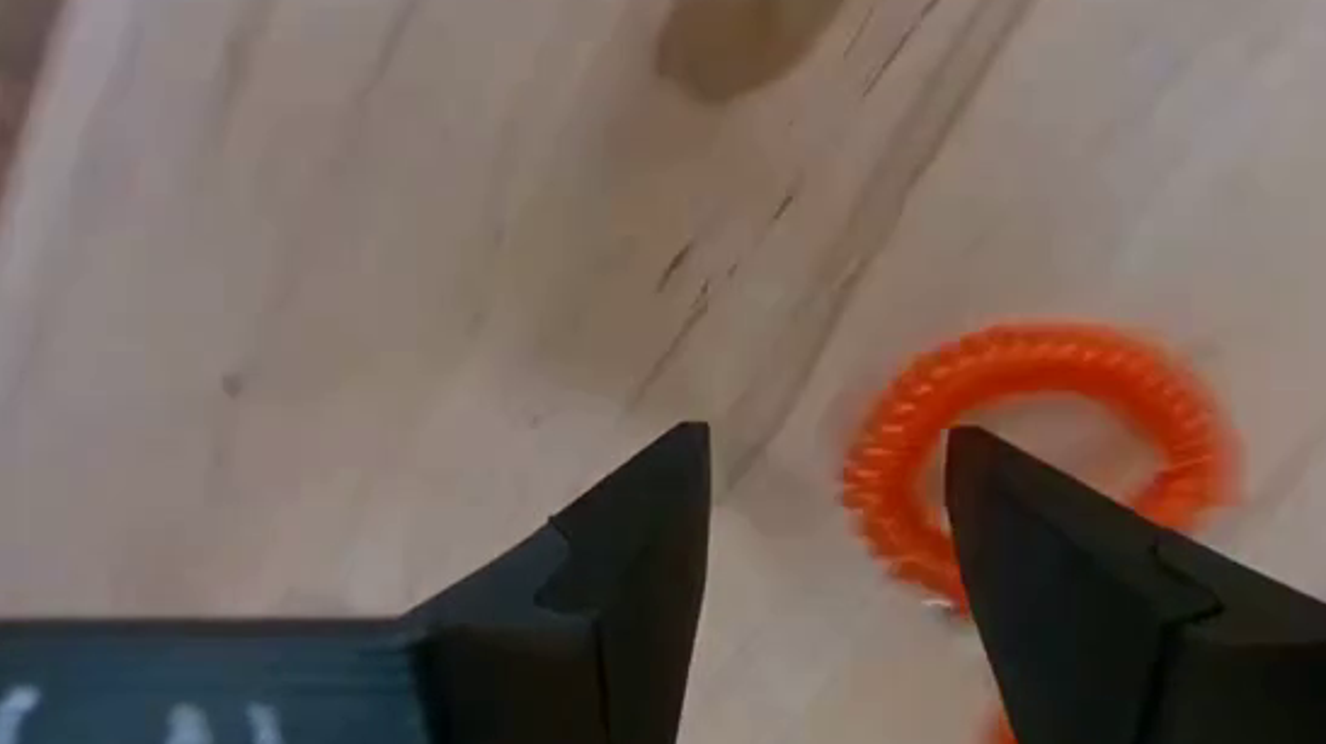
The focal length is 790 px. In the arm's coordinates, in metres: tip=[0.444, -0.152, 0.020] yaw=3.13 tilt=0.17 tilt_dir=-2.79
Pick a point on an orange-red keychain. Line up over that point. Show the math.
Orange-red keychain: pixel (893, 522)
Going straight down, the gripper lands at: (829, 440)
Error right in the picture ≈ 0.009 m
Error up in the picture ≈ -0.013 m
Picture right, in the arm's axes = (cos(yaw), sin(yaw)) = (cos(3.13), sin(3.13)) = (-1.000, 0.012)
Picture up, in the arm's axes = (-sin(yaw), cos(yaw)) = (-0.012, -1.000)
Move = error right × picture right + error up × picture up = 0.009 × (-1.000, 0.012) + (-0.013) × (-0.012, -1.000) = (-0.009, 0.013) m
Goal = tip + move = (0.444, -0.152) + (-0.009, 0.013) = (0.435, -0.139) m
Distance to move = √((-0.009)² + 0.013²) = 0.016 m
Lined up to begin with (within 0.02 m)? 0.016 < 0.02, so yes
